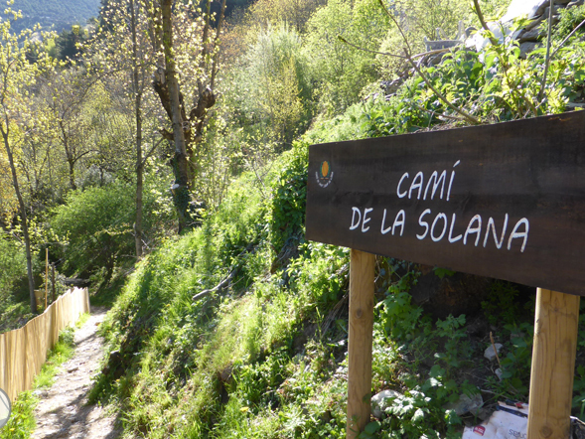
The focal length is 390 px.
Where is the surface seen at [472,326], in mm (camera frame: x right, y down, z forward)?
(1206, 717, 2653)

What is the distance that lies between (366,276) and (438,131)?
3.05ft

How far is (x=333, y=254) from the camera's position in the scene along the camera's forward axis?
371cm

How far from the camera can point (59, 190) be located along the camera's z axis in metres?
23.6

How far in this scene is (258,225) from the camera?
6.38 m

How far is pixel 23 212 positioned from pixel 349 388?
12.4 m

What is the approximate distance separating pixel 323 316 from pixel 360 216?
181cm

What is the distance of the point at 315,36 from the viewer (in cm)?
2620

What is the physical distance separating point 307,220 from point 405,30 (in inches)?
762

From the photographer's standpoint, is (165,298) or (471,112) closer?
(471,112)

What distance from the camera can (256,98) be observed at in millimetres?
24389

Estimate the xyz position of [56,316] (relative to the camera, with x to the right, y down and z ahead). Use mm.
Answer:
(-5963, 2441, 9709)

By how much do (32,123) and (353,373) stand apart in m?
13.3

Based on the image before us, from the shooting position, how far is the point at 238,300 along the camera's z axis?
5.35m

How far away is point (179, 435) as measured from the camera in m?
3.89

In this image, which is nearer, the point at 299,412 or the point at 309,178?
the point at 309,178

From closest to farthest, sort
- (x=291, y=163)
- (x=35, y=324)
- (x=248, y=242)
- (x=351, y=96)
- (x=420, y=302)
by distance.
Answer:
(x=420, y=302) → (x=291, y=163) → (x=248, y=242) → (x=35, y=324) → (x=351, y=96)

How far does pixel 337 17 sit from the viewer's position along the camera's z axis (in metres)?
25.2

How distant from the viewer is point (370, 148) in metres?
1.97

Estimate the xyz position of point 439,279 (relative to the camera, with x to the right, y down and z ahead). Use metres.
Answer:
(1.05, 0.43, 2.82)

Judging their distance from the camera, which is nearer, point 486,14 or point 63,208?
point 486,14

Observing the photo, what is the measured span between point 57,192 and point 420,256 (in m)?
26.5

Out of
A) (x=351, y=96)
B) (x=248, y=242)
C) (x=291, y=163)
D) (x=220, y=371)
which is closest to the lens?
(x=220, y=371)
